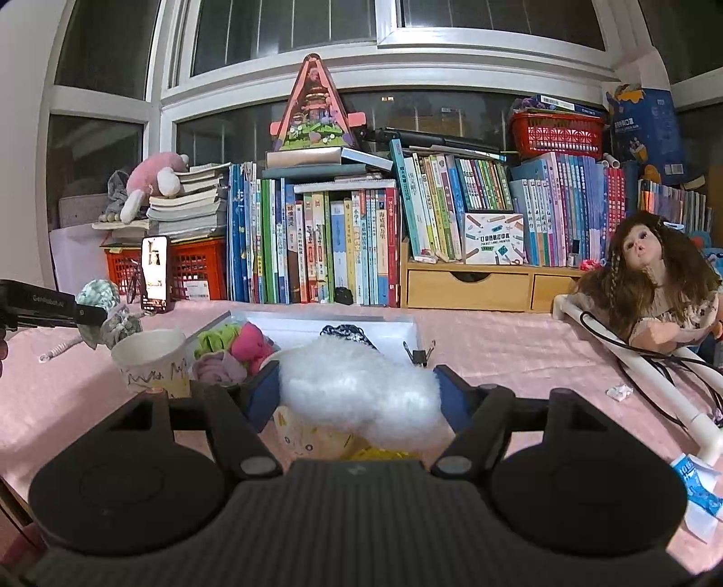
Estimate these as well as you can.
Prompt: At what distance from the camera does the white fluffy ball seen at 357,387 appear? [centimeters] Round it. Leave out the unit.
Response: 12

Prompt: Let me know the depth of the printed paper cup seen at 307,435. [centimeters] Round it. Leave out the unit.
Response: 21

Prompt: Now find how far pixel 257,20 is from pixel 406,48. [centimeters] Round it. Leave out the unit.
Response: 55

